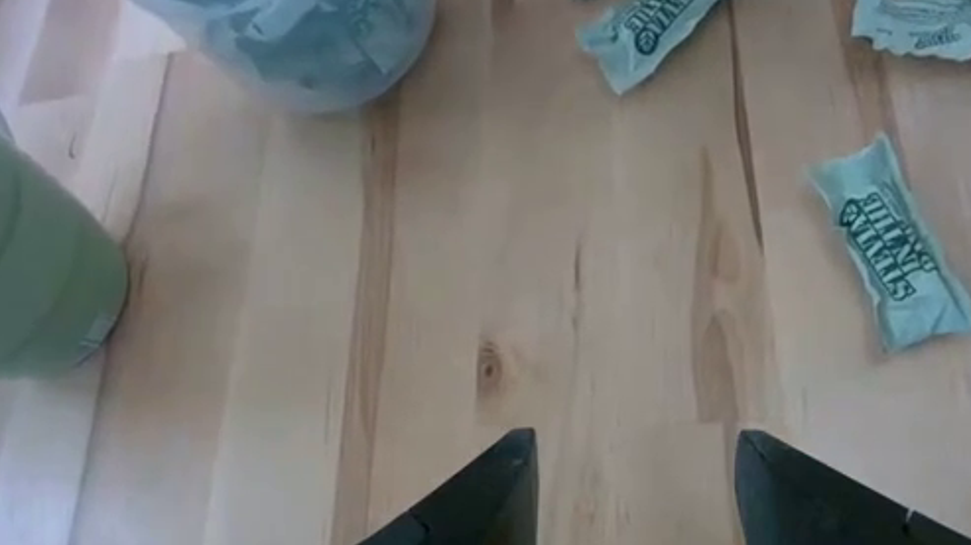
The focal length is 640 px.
Q1. Depth estimate for the light green ribbed cup, please. (in centimeters) Format: JSON
A1. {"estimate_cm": 19.0}

Q2. Gripper needs to face the light green ribbed cup. What's the shift across and up/down (centimeters)? Format: JSON Positive means right and down.
A2. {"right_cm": -17.5, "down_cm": -1.5}

